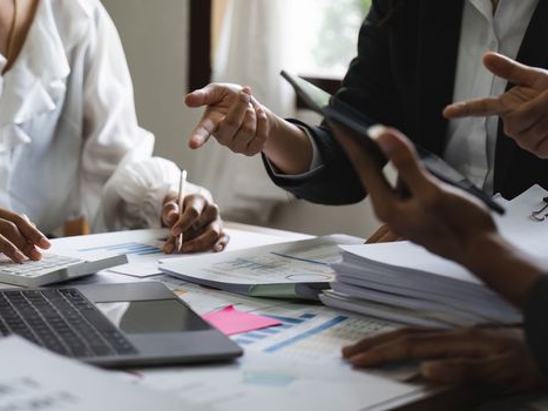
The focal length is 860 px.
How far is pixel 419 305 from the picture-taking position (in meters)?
0.88

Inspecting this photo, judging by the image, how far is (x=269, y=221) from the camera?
292cm

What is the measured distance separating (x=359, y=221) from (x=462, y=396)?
1992 millimetres

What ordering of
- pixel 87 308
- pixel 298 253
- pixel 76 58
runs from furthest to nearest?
1. pixel 76 58
2. pixel 298 253
3. pixel 87 308

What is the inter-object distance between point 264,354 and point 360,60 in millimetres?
939

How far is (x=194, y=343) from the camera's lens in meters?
0.79

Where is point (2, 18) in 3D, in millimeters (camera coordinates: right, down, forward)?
(-547, -378, 1716)

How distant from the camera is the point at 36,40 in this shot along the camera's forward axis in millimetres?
1704

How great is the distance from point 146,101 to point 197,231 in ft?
6.43

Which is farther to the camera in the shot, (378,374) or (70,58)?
(70,58)

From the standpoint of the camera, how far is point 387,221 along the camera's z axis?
753 mm

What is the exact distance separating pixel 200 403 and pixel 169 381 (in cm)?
6

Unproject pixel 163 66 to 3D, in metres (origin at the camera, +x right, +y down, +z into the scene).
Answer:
(-0.41, -0.51, 3.18)

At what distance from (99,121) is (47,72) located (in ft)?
0.63

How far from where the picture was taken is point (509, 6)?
1.44 metres

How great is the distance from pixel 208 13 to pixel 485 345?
243 centimetres

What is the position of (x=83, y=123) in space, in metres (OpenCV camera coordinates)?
(-0.42, -0.18, 1.90)

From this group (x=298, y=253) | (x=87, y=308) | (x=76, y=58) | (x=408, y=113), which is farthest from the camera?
(x=76, y=58)

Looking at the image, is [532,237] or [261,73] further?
[261,73]

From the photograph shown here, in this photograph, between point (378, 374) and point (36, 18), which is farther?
point (36, 18)

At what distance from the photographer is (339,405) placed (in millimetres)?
687

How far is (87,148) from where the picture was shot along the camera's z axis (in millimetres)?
1878

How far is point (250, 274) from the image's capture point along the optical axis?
1.11 m
